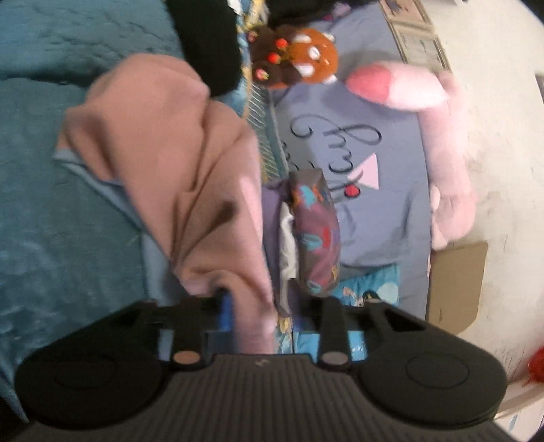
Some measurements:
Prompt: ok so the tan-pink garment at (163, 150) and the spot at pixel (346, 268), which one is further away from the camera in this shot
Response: the spot at pixel (346, 268)

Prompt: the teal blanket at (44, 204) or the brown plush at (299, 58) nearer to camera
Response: the teal blanket

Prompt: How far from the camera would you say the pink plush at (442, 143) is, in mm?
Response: around 611 mm

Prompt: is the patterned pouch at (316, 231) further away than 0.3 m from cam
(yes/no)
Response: yes

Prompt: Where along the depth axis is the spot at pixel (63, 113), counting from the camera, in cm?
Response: around 15.4 cm

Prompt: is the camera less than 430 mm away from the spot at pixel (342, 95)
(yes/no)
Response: no

